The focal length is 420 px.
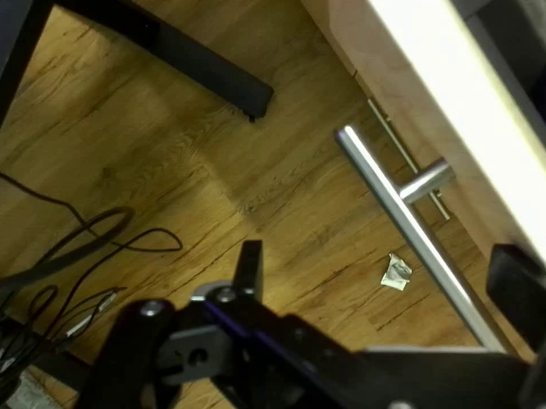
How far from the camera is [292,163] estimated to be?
909 millimetres

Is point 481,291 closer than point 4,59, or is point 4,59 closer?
point 4,59

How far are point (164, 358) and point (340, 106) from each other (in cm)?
82.2

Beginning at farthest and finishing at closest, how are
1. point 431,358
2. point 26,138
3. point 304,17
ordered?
point 26,138 > point 304,17 > point 431,358

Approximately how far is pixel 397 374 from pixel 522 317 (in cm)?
7.2

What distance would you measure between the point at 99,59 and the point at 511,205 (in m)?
0.96

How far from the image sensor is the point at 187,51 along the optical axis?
858 mm

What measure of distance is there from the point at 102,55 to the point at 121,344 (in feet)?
3.12

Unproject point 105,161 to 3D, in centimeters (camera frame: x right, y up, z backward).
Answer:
(-37.3, 9.6, -96.4)

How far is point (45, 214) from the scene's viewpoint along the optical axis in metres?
1.01

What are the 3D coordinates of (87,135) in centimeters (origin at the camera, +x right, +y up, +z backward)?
(-40.8, 15.3, -95.7)

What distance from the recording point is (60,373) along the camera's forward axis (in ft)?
3.47

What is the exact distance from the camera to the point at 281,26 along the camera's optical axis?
860 mm

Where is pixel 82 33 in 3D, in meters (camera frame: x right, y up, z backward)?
(-0.399, 0.362, -0.915)

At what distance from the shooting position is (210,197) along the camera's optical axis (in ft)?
3.11

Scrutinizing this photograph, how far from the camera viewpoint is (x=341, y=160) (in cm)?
89.3

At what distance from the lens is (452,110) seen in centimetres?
13.3

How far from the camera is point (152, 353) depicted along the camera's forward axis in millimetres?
95

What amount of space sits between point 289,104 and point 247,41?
0.15 meters

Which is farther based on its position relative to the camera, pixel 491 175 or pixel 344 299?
pixel 344 299

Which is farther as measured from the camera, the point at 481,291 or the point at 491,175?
the point at 481,291

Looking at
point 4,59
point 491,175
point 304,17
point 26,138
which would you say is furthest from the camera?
point 26,138

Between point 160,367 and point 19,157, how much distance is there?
1.05 meters
